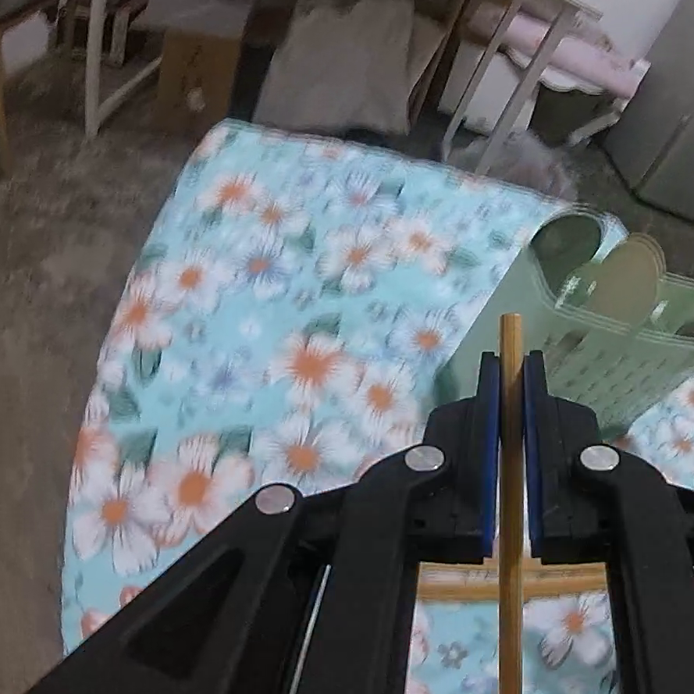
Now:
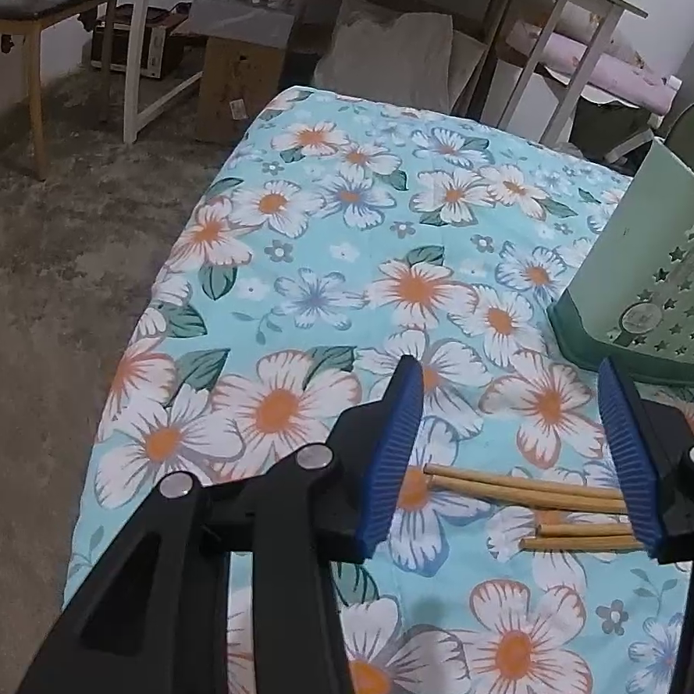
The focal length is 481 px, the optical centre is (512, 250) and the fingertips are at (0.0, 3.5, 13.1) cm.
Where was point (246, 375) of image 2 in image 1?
[170, 458]
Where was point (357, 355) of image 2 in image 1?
[254, 437]
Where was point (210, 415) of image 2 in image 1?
[147, 490]
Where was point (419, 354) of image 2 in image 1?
[303, 437]
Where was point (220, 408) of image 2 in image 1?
[153, 484]
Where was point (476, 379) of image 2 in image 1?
[350, 459]
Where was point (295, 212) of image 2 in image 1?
[210, 286]
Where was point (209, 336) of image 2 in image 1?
[141, 419]
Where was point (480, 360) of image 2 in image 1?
[356, 439]
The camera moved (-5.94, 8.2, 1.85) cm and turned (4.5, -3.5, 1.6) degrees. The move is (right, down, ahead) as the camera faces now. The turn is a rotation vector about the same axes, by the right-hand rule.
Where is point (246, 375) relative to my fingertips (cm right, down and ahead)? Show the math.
Match in image 1: (170, 458)
Lens distortion: too large to triangulate
Depth ≈ 18.3 cm
Right of the camera ≈ -11.7 cm
Down from the camera ≈ 5.5 cm
From the fingertips = (right, down, depth) - fingertips = (-11.7, 5.5, 18.3) - (0.0, 3.5, 13.1) = (-11.7, 2.0, 5.2) cm
Between the fingers? no
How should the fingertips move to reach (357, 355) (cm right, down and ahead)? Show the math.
Match in image 1: (254, 437)
Lens distortion: too large to triangulate
Depth ≈ 21.4 cm
Right of the camera ≈ -7.3 cm
Down from the camera ≈ 5.0 cm
From the fingertips = (right, down, depth) - fingertips = (-7.3, 5.0, 21.4) - (0.0, 3.5, 13.1) = (-7.3, 1.5, 8.3) cm
Between the fingers? no
